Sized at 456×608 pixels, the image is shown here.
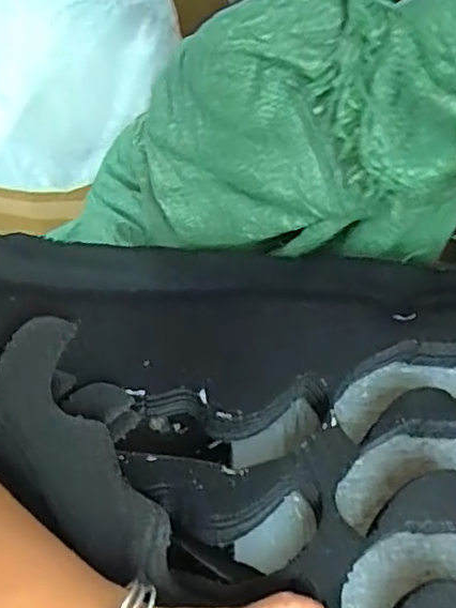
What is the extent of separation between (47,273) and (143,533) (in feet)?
0.655

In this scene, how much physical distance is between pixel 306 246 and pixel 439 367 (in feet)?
0.472

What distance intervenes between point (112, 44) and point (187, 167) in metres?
0.617

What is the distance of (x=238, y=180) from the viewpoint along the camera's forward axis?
0.485 metres

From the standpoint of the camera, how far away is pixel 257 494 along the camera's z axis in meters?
0.363

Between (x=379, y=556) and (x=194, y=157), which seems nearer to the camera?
(x=379, y=556)

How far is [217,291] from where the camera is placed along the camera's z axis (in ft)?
1.467

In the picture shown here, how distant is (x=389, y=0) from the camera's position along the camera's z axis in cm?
39.5

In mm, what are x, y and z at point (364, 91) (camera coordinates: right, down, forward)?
(75, -117, 397)

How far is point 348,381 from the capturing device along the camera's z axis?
417 millimetres

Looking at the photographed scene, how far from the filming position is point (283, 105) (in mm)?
446

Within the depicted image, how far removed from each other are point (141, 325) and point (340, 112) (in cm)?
17.6

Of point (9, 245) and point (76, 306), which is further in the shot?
point (9, 245)

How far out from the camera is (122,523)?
339mm

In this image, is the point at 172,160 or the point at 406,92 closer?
the point at 406,92

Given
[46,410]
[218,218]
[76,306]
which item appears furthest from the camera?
[218,218]

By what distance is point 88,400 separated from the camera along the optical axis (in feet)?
1.308

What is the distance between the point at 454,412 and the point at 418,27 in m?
0.214

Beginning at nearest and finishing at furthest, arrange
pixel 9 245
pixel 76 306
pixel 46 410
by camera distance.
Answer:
pixel 46 410
pixel 76 306
pixel 9 245

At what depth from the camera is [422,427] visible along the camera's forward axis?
398 millimetres

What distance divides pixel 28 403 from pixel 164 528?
0.106 metres

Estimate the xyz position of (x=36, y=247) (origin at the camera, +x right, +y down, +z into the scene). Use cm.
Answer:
(-13.6, -3.9, 46.8)

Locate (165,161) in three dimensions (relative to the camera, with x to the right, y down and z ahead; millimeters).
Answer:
(-48, -106, 514)
